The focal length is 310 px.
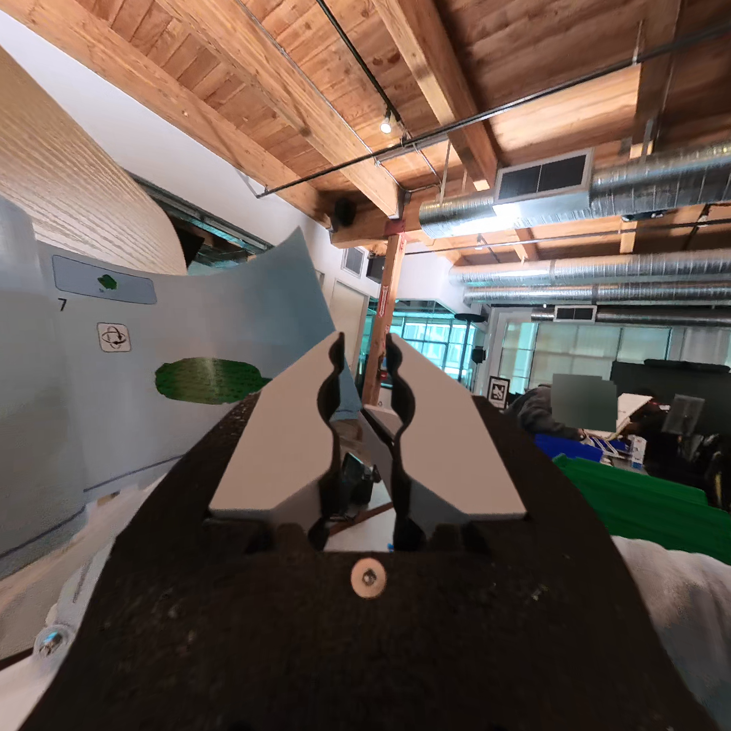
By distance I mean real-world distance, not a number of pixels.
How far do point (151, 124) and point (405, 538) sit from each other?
426.3 centimetres

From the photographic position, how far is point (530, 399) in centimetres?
252.4

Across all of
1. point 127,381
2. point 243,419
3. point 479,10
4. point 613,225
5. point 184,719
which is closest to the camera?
point 184,719

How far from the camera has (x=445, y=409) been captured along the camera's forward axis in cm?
8.9

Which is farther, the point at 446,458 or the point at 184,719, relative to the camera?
the point at 446,458

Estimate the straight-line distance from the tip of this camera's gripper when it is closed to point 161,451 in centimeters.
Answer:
15.2

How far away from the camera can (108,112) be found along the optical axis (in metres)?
2.74

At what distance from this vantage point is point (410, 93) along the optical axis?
2720 mm

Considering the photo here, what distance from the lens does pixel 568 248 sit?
490.9 centimetres

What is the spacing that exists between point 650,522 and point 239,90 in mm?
4237

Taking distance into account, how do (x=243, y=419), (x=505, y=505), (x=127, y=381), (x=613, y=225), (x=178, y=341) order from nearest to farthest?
(x=505, y=505), (x=243, y=419), (x=127, y=381), (x=178, y=341), (x=613, y=225)

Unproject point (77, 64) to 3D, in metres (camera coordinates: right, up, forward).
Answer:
(-2.391, 2.492, 2.543)

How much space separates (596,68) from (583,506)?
3510 millimetres

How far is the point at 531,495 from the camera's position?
6.7 centimetres

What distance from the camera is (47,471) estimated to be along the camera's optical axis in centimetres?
12.3

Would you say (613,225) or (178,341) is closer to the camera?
(178,341)

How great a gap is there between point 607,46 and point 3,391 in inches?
135.99

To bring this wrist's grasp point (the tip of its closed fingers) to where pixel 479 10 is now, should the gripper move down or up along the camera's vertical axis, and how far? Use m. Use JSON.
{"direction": "up", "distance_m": 2.336}

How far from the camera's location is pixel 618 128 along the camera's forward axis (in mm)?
2694

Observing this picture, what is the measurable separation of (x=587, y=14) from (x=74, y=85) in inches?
152.84

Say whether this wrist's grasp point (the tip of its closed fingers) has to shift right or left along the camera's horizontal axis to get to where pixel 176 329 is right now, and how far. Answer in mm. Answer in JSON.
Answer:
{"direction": "left", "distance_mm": 126}

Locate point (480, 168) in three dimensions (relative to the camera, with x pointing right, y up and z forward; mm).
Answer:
(1114, 1902, 2966)

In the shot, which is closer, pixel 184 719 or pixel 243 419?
pixel 184 719

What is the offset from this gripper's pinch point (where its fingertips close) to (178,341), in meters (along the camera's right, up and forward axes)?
(-0.125, 0.001, 0.053)

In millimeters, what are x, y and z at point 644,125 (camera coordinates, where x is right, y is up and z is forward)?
(2017, 1741, 2221)

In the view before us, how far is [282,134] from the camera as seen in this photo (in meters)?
3.52

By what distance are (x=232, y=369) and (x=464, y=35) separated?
125.44 inches
